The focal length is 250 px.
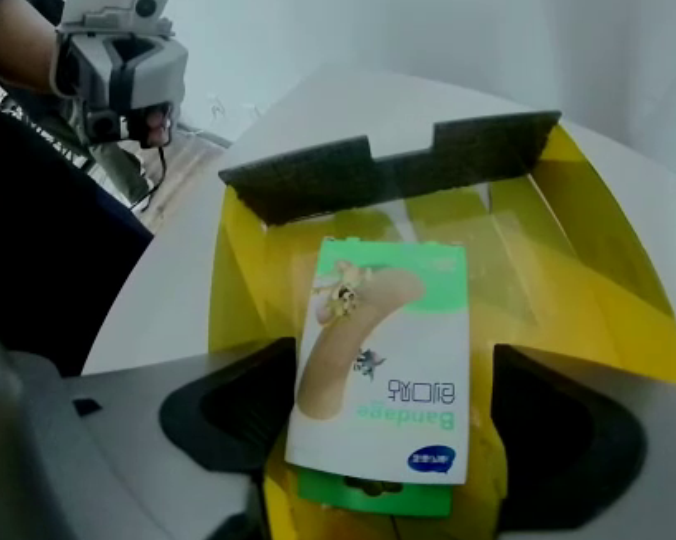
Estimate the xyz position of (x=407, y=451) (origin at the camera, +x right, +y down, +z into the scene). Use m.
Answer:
(0.023, 0.072, 0.087)

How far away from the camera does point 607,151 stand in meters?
0.137

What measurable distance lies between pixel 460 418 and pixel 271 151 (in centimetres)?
24.0

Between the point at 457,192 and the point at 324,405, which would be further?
the point at 457,192

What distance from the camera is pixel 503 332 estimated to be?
0.383 feet

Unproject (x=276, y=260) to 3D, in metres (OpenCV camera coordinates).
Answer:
(-0.039, -0.006, 0.163)

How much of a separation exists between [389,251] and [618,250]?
13.5cm

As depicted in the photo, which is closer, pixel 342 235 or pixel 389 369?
pixel 389 369

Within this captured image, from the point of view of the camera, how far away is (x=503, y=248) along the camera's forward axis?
0.427 feet

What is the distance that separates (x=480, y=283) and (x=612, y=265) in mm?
85

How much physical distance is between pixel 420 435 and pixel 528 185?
169mm

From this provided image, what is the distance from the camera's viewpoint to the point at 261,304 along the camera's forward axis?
0.152m

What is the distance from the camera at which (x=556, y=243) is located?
4.82 inches

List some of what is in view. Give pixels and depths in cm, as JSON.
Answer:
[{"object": "yellow container", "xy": [617, 256], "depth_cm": 8.9}, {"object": "small white-and-green bandage package", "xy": [380, 342], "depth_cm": 10.6}]

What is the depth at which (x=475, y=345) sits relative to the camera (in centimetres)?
11.8

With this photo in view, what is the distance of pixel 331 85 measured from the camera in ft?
0.784

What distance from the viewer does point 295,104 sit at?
0.237 m

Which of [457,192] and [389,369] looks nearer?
[389,369]
